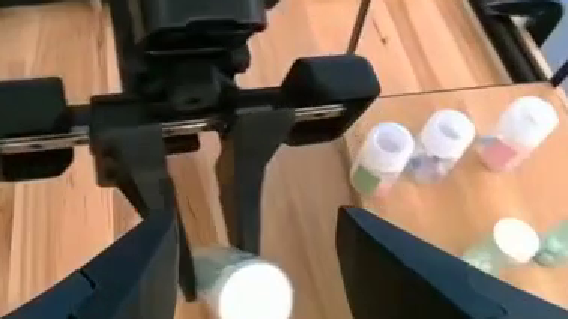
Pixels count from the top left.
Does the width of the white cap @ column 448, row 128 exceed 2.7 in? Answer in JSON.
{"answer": false}
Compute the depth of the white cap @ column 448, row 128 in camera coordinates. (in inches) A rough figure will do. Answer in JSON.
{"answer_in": 14}
